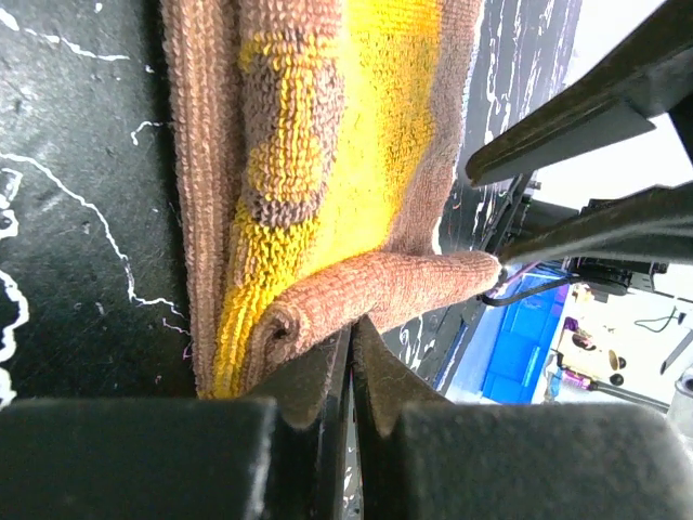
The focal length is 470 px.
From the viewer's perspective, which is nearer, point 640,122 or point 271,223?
point 271,223

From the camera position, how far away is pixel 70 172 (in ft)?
0.226

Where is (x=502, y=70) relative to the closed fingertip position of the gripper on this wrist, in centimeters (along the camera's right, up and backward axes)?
(9.7, 13.9, -14.2)

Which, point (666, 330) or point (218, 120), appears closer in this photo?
point (218, 120)

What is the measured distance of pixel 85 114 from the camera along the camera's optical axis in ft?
0.224

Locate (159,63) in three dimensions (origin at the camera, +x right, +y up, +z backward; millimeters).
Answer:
(-30, 32, -77)

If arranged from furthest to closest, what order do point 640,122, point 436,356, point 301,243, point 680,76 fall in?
point 436,356
point 640,122
point 680,76
point 301,243

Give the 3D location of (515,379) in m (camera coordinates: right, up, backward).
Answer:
(0.297, -0.209, -0.808)

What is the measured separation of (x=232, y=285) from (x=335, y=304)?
0.089 feet

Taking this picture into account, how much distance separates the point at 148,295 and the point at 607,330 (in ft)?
12.085

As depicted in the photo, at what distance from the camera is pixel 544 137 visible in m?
0.137

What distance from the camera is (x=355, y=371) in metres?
0.098

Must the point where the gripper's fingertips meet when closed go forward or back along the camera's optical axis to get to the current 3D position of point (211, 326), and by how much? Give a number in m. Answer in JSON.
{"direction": "back", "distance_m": 0.052}

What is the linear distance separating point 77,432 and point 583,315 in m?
3.725

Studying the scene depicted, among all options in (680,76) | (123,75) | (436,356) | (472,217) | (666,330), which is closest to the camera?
(123,75)

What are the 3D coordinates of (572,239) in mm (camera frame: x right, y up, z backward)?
(65, 6, -133)

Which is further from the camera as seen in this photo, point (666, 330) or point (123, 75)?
point (666, 330)

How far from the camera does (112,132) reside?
2.86 inches

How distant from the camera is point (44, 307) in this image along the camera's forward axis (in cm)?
7.1

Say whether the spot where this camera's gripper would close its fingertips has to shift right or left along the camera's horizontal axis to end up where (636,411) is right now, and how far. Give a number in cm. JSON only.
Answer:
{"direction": "right", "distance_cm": 2.0}

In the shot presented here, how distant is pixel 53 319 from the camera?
2.86 inches

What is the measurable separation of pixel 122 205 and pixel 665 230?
0.455 ft

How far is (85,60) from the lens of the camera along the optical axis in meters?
0.066

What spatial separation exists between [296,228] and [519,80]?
31.4 cm

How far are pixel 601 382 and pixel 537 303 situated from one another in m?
2.739

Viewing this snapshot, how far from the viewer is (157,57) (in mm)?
76

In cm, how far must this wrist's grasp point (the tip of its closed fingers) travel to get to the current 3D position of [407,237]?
3.8
